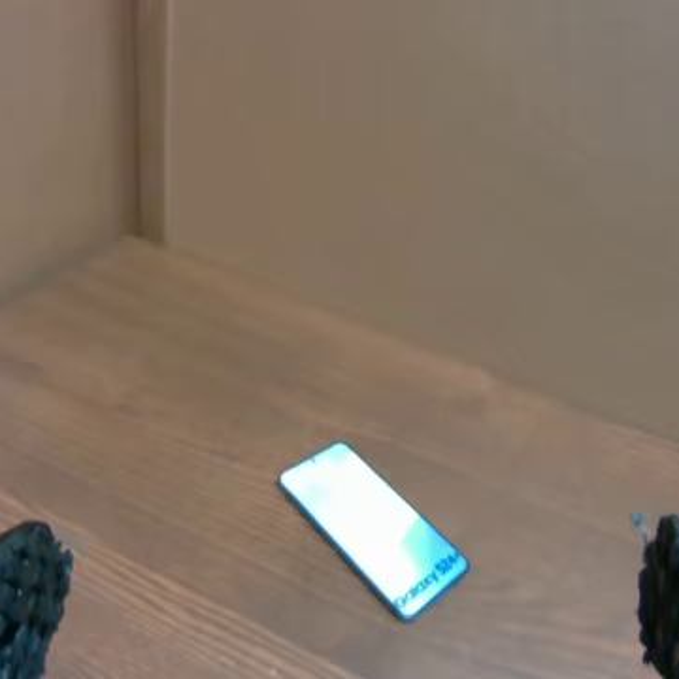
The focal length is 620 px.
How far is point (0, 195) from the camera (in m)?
0.622
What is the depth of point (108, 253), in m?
0.768
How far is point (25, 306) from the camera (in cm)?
66.0
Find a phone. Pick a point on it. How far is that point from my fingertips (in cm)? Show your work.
Where the fingertips would meet: at (355, 557), depth ≈ 9.5 cm
Phone: at (408, 563), depth ≈ 47.3 cm
Ahead = object depth - fingertip depth = 47.3 - 9.5 = 37.8 cm
Right of the fingertips ≈ 3.7 cm
Down from the fingertips ≈ 13.8 cm
Distance = √(ahead² + right² + down²) = √(37.8² + 3.7² + 13.8²) = 40.4 cm
